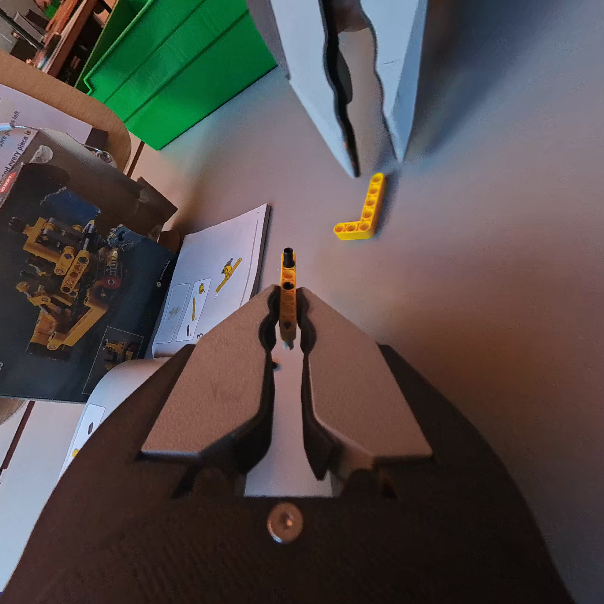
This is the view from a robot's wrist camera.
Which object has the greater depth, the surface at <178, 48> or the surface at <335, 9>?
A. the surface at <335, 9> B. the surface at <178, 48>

B. the surface at <178, 48>

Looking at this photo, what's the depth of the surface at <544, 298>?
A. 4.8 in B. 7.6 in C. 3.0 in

A. 4.8 in

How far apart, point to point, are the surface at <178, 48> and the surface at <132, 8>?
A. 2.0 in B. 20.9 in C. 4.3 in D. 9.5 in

D. 9.5 in

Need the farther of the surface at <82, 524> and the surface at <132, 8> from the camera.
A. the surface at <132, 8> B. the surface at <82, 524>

A. the surface at <132, 8>

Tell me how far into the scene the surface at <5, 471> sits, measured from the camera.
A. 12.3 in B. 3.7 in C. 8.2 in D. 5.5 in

A. 12.3 in

